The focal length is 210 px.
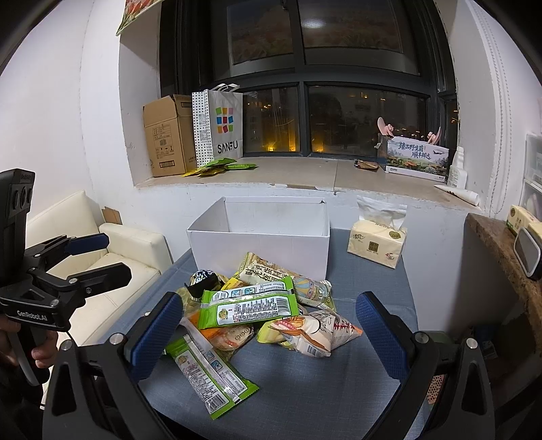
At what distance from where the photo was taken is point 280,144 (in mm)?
1109

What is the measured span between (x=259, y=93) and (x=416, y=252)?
3.597 ft

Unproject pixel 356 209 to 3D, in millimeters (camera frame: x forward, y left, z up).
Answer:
(575, -264, 73)

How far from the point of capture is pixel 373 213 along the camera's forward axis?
0.443 meters

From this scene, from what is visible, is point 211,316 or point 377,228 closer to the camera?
point 211,316

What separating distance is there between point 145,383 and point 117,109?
1.089m

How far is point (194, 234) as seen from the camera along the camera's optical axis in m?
0.410

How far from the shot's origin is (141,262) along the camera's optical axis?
0.970 meters

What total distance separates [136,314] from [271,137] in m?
1.088

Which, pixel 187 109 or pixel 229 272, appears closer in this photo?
pixel 229 272

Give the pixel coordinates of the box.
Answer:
(261, 233)

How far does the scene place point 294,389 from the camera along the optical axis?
23.0cm

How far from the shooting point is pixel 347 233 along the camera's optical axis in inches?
23.18

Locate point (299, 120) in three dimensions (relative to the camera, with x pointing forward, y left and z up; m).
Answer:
(0.998, -0.174, 0.615)

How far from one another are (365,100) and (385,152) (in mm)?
356

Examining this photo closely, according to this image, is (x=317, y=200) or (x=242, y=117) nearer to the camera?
(x=317, y=200)

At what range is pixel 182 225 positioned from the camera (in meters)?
0.862

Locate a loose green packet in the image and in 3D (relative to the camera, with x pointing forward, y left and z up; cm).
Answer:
(210,375), at (23.8, 8.1, -20.1)

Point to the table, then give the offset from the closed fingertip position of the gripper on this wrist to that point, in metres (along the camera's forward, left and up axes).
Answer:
(338,382), offset (0.101, -0.102, -0.176)

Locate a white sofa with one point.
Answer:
[111,260]

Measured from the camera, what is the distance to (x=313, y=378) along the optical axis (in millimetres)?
243
